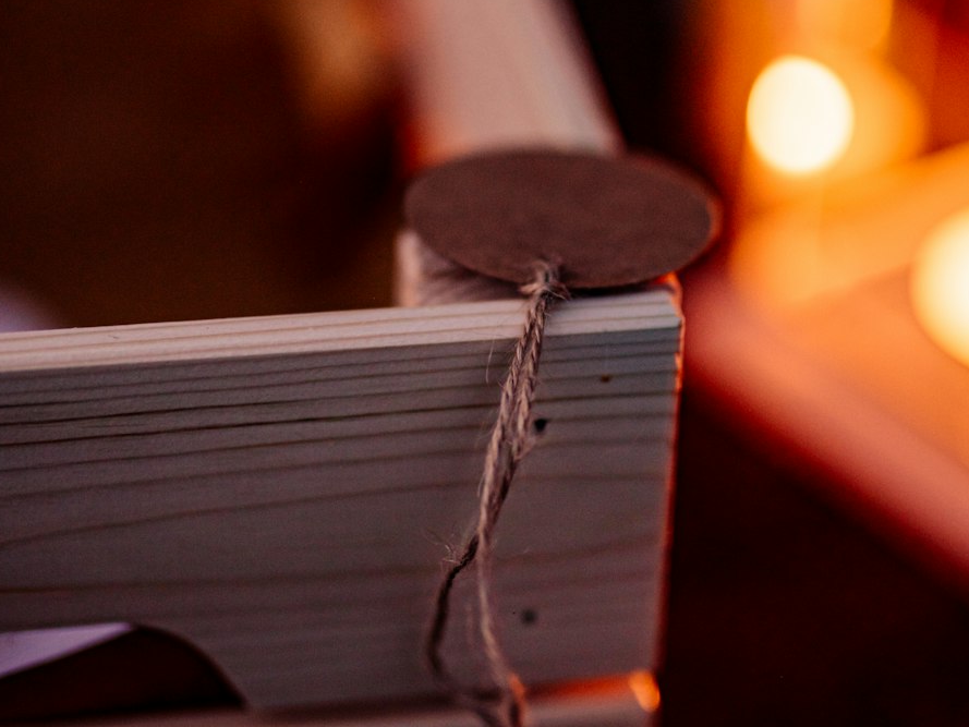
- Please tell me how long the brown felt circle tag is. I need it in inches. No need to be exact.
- 2 inches.
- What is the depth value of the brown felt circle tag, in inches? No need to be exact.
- 14 inches.
